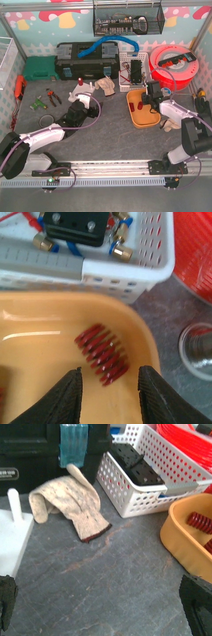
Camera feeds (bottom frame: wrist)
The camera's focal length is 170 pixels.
Compared with the jaws, is the white perforated basket seen at [131, 490] on the left or the right?

Right.

how much to nudge the hand left or right for the knitted glove seen at [72, 501]
Give it in millimeters.

Left: 49mm.

How far in the gripper's pointing direction does the knitted glove seen at [72, 501] lie beyond the fingertips (millimeters)?

217mm.

